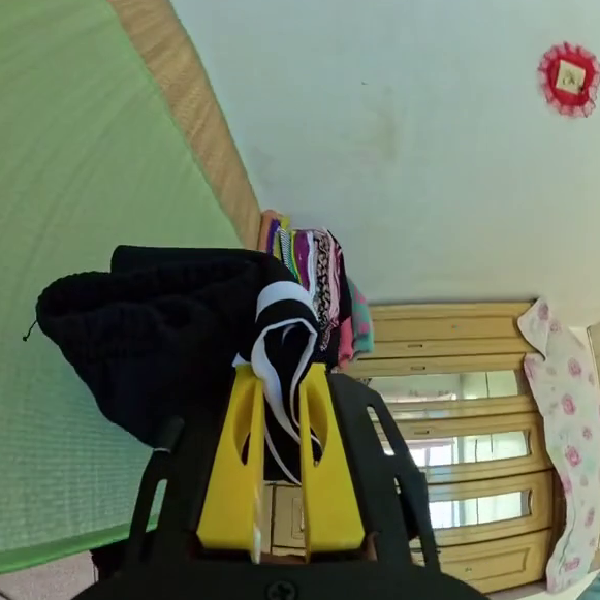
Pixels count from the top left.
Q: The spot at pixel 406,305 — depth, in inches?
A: about 87.5in
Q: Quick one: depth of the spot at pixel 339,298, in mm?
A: about 1163mm
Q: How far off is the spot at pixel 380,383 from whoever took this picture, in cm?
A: about 197.5cm
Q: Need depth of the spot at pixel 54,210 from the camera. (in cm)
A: about 30.3cm
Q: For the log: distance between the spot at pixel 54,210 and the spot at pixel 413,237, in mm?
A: about 1584mm
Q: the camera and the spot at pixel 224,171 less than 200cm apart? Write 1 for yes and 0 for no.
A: 1
